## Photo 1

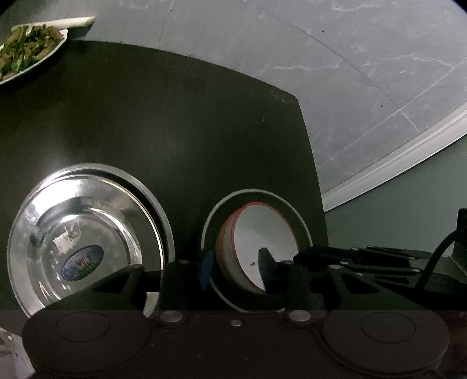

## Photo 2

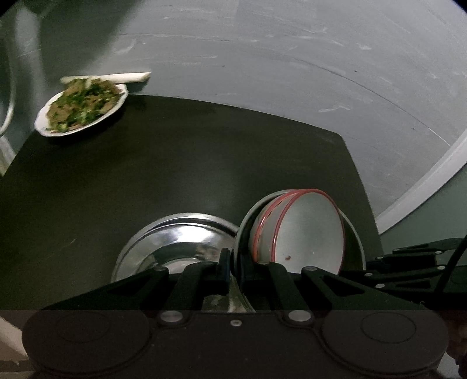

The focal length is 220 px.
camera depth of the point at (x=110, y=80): 34.3 centimeters
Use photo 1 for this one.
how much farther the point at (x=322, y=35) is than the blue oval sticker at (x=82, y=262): 13.9 centimeters
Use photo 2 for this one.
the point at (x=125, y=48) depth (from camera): 31.2 centimeters
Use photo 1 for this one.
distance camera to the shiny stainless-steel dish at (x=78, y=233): 16.7 centimeters
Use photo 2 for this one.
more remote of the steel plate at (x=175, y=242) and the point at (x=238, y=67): The point at (x=238, y=67)
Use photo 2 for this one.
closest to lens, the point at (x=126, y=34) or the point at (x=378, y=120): The point at (x=126, y=34)
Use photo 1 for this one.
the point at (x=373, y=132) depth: 53.3 centimeters
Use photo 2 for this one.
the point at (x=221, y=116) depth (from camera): 40.8 centimeters
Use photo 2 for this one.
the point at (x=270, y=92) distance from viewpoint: 41.5 centimeters
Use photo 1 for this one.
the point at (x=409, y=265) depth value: 13.3 centimeters
